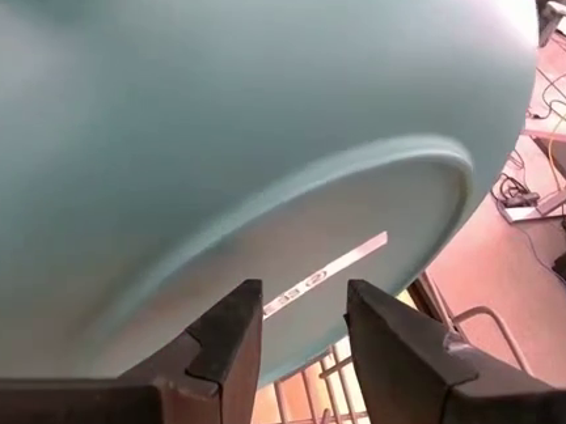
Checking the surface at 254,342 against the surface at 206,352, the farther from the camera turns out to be the surface at 254,342.
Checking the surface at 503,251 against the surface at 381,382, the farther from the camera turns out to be the surface at 503,251.
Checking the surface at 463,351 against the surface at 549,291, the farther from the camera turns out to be the surface at 549,291.
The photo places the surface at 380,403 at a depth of 3.2 inches.
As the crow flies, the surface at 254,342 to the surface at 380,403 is 1.1 inches.
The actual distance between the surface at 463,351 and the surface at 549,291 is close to 94.1 inches.
